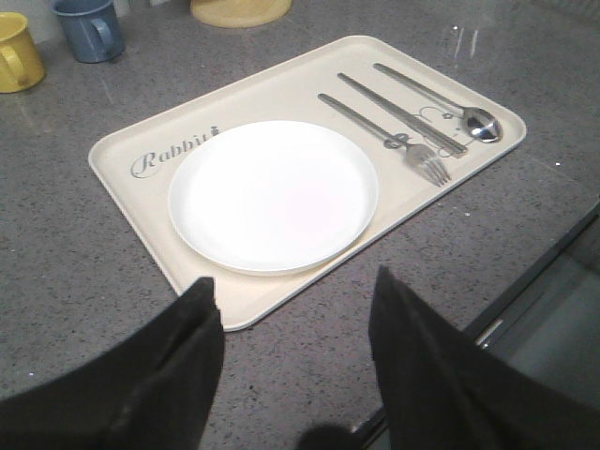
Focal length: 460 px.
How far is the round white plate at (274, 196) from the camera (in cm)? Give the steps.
Physical span ≈ 18.0 cm
Edges: (169, 197), (377, 197)
Apparent span = 377 - 169 = 208 px
Distance from the camera = focal length * physical span / apparent span = 460 * 18.0 / 208 = 39.8 cm
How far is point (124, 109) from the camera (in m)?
0.52
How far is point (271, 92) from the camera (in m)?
0.53
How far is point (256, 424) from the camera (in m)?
0.29
